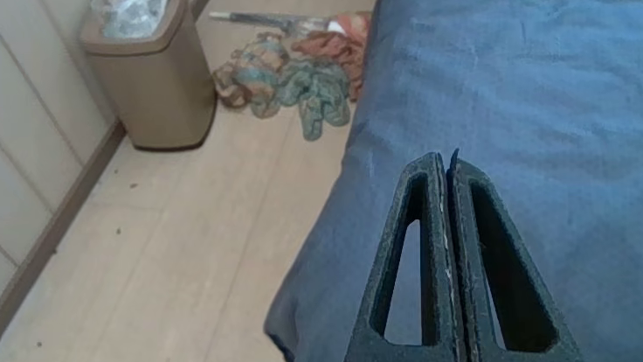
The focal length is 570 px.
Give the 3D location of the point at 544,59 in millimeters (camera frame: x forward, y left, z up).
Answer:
(494, -199, 109)

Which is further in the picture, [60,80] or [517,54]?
[60,80]

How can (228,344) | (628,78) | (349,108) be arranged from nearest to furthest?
(628,78), (228,344), (349,108)

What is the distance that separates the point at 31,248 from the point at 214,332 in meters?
0.361

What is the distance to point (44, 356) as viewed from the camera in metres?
0.940

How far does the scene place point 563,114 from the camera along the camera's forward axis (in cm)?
45.0

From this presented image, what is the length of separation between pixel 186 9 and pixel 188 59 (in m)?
0.093

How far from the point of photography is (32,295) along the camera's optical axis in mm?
1013

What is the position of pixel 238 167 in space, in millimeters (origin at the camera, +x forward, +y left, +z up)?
(1160, 161, 26)

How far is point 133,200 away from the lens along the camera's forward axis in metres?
1.127

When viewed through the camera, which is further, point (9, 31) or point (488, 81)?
point (9, 31)

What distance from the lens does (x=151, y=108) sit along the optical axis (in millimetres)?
1126

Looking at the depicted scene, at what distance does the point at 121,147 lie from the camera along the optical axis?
4.022ft

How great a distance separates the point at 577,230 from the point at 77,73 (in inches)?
38.14

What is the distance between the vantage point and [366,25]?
1.332m

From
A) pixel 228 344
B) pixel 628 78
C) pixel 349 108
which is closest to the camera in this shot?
pixel 628 78

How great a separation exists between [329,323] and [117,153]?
0.919 metres

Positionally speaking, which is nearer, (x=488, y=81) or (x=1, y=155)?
(x=488, y=81)

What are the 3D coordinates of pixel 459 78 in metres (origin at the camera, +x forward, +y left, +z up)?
(0.490, -0.120, 0.089)

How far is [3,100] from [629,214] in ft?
3.013

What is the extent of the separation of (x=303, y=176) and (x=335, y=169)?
62 millimetres

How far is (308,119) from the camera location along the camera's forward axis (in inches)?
47.51

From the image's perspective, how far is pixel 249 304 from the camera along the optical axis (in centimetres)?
95.3
